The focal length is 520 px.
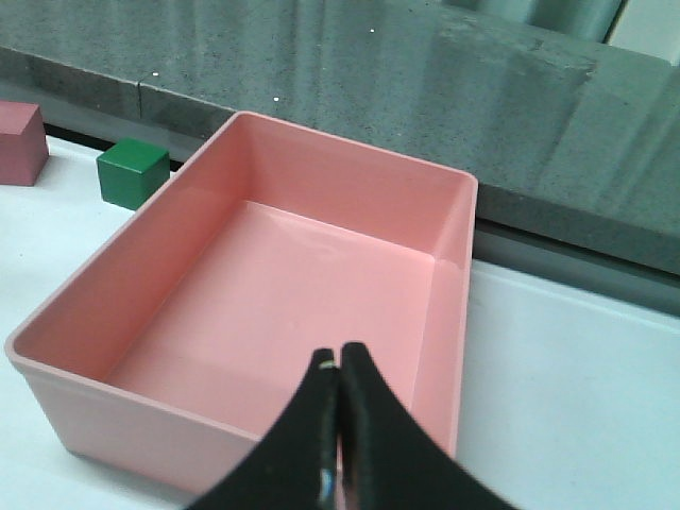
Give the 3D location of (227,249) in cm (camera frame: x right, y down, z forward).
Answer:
(-10.3, 0.6, 49.6)

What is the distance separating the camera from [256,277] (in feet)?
1.559

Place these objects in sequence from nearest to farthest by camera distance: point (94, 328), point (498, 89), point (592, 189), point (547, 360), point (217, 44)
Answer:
point (94, 328) → point (547, 360) → point (592, 189) → point (217, 44) → point (498, 89)

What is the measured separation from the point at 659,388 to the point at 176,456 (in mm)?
414

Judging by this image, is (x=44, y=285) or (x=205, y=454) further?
(x=44, y=285)

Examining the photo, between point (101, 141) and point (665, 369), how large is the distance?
2.031ft

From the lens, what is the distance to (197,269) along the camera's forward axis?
0.469 metres

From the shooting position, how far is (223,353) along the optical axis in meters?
0.407

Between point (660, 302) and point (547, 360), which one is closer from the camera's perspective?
point (547, 360)

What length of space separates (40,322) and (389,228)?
33.7 cm

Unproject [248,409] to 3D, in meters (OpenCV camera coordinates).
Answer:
(-0.063, 0.119, 0.375)

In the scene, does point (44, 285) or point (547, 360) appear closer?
point (44, 285)

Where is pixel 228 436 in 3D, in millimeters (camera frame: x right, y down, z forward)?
(-53, 96, 260)

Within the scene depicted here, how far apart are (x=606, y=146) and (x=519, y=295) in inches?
9.13

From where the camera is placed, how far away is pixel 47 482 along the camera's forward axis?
0.318 metres

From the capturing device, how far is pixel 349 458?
87 millimetres

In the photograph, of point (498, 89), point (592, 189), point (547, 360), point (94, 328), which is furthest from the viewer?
point (498, 89)

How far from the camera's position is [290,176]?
53.1cm

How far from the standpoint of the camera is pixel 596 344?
0.495 m

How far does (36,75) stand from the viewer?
21.55 inches

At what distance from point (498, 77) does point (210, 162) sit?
0.464 metres

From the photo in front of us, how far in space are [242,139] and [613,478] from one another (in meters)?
0.423

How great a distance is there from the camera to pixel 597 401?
0.444m
